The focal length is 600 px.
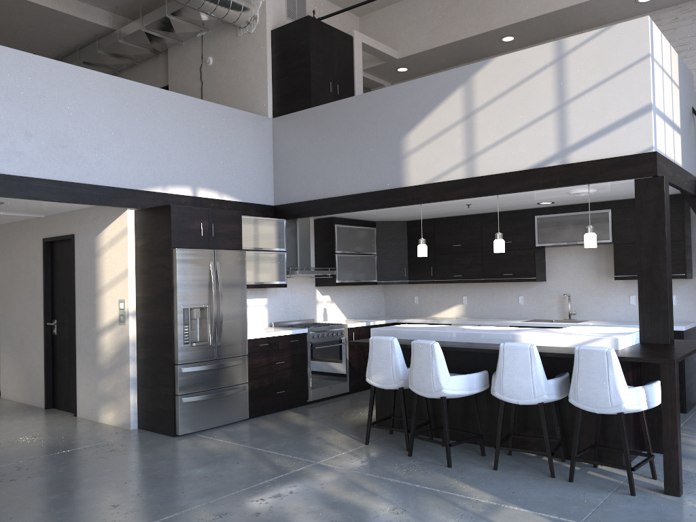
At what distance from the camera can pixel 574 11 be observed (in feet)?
23.8

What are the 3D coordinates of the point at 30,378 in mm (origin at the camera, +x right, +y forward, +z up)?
(-3897, 7392, -1324)

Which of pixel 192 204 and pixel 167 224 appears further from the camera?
pixel 192 204

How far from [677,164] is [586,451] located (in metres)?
2.88

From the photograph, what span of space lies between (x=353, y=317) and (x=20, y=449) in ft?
15.2

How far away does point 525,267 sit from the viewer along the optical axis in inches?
297

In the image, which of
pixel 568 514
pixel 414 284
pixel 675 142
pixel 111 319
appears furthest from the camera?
pixel 414 284

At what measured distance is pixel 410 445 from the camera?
190 inches

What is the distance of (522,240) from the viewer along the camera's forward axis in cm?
758

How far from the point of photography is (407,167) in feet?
20.6

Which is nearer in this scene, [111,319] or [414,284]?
[111,319]

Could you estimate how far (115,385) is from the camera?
615 centimetres

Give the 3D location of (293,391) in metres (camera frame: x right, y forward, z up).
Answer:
(-0.62, 6.80, -1.37)

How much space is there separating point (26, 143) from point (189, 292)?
6.28 ft

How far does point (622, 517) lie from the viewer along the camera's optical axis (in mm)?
3521

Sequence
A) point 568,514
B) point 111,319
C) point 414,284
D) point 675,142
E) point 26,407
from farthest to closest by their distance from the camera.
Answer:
1. point 414,284
2. point 26,407
3. point 111,319
4. point 675,142
5. point 568,514

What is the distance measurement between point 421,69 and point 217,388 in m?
5.79

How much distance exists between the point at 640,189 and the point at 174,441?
4.56 meters

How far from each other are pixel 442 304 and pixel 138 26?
18.8 ft

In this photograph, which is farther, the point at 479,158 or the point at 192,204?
the point at 192,204

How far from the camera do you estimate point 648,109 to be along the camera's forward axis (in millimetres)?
4828

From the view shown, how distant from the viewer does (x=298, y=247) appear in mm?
7469

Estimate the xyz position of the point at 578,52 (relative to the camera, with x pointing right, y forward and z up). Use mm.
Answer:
(1983, 5179, 1870)
